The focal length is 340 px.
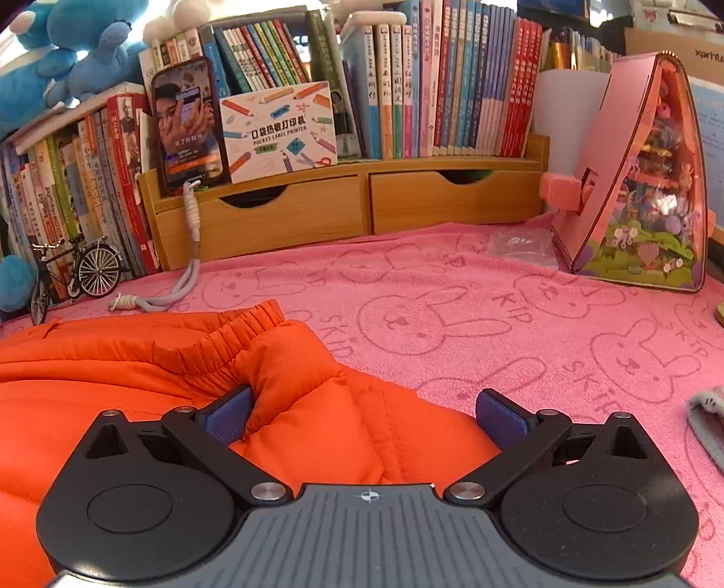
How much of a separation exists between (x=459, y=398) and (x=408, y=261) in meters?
0.171

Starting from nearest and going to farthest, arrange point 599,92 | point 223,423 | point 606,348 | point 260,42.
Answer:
point 223,423 → point 606,348 → point 599,92 → point 260,42

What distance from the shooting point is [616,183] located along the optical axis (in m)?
0.222

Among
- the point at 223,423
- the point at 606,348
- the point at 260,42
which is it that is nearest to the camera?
the point at 223,423

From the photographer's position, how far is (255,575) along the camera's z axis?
3.5 centimetres

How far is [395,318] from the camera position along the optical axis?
9.64 inches

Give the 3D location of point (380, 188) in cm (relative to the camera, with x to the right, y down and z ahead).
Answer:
(1.2, -13.2, 34.3)

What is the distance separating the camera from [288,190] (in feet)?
1.071

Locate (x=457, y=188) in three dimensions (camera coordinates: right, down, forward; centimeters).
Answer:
(10.0, -14.0, 35.9)

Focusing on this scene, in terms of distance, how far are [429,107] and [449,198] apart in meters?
0.116

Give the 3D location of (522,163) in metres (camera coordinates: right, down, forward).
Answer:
(0.191, -0.186, 0.364)

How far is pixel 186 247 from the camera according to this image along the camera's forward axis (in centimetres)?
32.4

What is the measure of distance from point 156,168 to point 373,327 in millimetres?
307

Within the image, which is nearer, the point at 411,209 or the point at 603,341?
the point at 603,341

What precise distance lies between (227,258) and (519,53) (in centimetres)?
44.5

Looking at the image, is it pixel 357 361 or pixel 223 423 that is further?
pixel 357 361

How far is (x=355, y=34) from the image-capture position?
284mm

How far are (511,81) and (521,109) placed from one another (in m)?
0.041

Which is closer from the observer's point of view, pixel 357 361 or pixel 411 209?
pixel 357 361

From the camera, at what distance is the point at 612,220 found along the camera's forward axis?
0.246 m

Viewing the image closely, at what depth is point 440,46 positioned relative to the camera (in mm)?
305

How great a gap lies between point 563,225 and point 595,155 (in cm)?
8.7

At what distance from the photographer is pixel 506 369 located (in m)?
0.192
